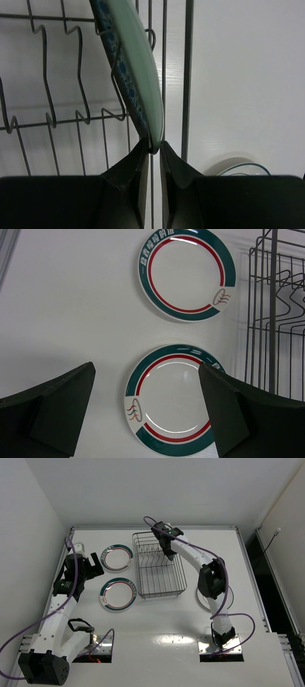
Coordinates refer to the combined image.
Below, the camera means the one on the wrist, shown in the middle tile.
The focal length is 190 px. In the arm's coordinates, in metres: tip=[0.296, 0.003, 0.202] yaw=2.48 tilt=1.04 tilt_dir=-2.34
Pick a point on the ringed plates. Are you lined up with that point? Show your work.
Ringed plates: at (171, 399)
Spot straight below the gripper: (131, 371)
Gap right in the image ≈ 0.074 m
Gap up in the image ≈ -0.053 m
Image right, in the arm's axes = (cos(yaw), sin(yaw)) = (cos(2.48), sin(2.48)) = (-0.789, 0.614)
Image up, in the arm's axes = (-sin(yaw), cos(yaw)) = (-0.614, -0.789)
Move = gap right * image right + gap up * image up = 0.074 * (-0.789, 0.614) + (-0.053) * (-0.614, -0.789) = (-0.026, 0.087) m
New position = tip + move = (0.296, 0.003) + (-0.026, 0.087) = (0.270, 0.090) m
Length of the move = sqrt((-0.026)^2 + 0.087^2) = 0.091 m
Lined up (within 0.02 m)? 0.091 >= 0.02, so no
